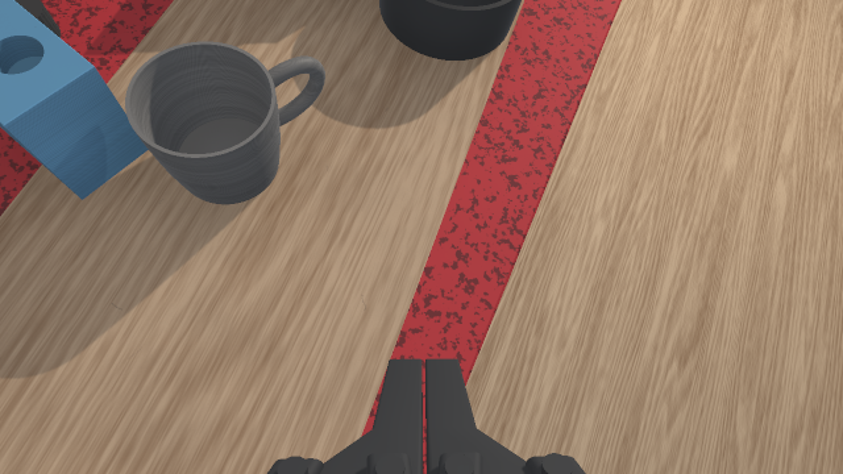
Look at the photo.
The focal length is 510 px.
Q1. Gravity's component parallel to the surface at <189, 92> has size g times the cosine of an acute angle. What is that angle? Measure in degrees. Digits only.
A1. 6

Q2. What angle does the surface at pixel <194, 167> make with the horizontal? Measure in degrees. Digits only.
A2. 88

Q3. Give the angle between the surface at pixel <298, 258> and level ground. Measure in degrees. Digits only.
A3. 0

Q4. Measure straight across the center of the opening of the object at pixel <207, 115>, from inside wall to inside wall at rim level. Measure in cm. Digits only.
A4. 7.1

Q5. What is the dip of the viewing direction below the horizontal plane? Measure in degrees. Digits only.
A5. 66

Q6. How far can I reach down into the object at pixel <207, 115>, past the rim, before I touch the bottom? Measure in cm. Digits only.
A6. 6.1

